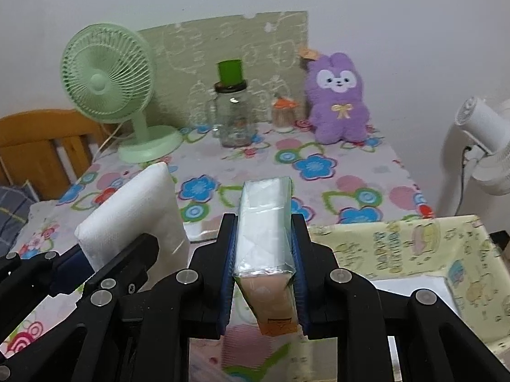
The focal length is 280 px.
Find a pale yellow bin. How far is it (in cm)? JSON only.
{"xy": [455, 249], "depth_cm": 24.7}
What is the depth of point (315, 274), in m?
0.081
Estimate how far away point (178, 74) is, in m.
0.702
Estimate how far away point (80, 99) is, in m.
0.493
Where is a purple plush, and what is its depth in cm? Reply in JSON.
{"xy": [333, 85], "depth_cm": 59.9}
